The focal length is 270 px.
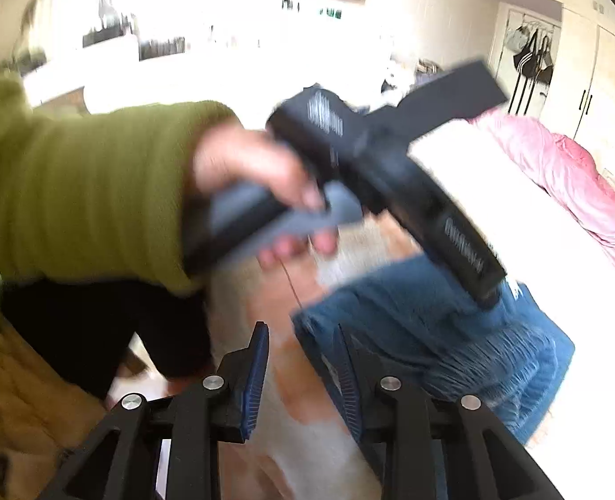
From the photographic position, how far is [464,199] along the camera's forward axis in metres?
0.393

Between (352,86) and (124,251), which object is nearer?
(124,251)

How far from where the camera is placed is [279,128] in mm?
97

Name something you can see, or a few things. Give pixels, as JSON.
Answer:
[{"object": "pants", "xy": [435, 327]}]

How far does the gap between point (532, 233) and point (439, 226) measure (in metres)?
0.439

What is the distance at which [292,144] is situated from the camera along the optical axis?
100mm

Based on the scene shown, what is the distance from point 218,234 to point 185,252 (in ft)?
0.063

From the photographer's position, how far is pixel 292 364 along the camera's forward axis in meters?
0.186

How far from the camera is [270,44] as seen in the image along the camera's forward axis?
116.4cm

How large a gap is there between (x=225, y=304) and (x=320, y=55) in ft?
5.154

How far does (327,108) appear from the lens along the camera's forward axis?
97 mm

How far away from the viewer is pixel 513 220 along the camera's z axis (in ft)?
1.252

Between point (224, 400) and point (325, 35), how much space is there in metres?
1.710

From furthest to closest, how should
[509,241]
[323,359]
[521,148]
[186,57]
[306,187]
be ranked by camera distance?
[186,57] → [521,148] → [509,241] → [323,359] → [306,187]

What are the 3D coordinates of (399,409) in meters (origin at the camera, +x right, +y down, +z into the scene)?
(0.025, 0.041, 0.060)

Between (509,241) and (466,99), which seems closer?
(466,99)

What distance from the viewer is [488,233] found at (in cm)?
33.3

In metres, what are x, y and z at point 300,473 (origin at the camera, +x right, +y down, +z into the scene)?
(-0.003, 0.144, 0.133)
